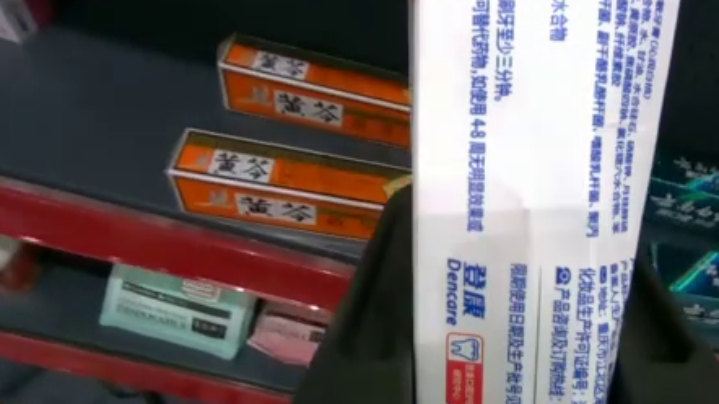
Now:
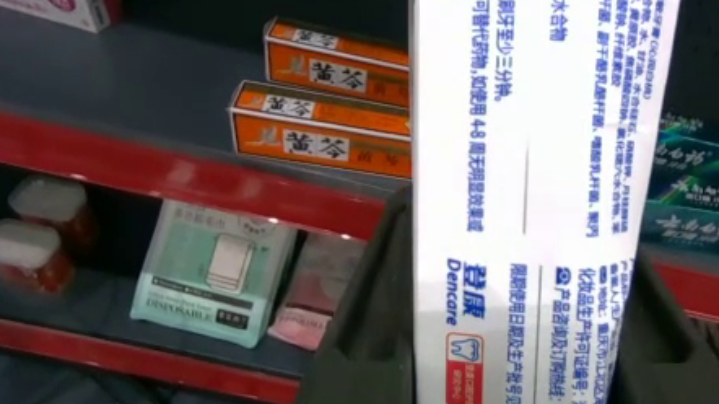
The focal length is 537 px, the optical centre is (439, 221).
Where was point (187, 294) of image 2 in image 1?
[161, 301]
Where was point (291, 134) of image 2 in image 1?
[246, 198]
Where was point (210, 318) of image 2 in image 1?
[186, 327]
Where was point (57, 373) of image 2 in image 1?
hidden
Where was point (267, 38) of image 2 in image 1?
[222, 64]
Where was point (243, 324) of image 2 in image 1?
[220, 335]
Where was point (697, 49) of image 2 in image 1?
out of view
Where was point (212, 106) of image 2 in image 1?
[157, 147]
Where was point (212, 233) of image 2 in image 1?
hidden
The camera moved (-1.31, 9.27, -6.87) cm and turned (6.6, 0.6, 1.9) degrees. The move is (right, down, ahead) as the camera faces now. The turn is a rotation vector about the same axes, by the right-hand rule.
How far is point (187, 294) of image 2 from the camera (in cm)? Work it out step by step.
In image 1: (161, 301)
Lens distortion: small
Without the rotation = (161, 301) rotated by (-6.6, -0.6, -1.9) degrees = (151, 376)
Parallax in y = 376 - 294 = 82 px
Pixels from centre = 376 - 221 = 155 px
Depth = (focal length × move down - pixels from centre × move ahead) / parallax = (537 × 9.27 - 155 × (-6.87)) / 82 = (4977.99 - (-1064.85)) / 82 = 6042.84 / 82 = 73.7 cm
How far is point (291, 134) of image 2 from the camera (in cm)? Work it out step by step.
In image 1: (246, 198)
Lens distortion: small
Without the rotation = (246, 198) rotated by (-6.6, -0.6, -1.9) degrees = (240, 267)
Parallax in y = 267 - 134 = 133 px
Pixels from centre = 267 - 221 = 46 px
Depth = (focal length × move down - pixels from centre × move ahead) / parallax = (537 × 9.27 - 46 × (-6.87)) / 133 = (4977.99 - (-316.02)) / 133 = 5294.01 / 133 = 39.8 cm
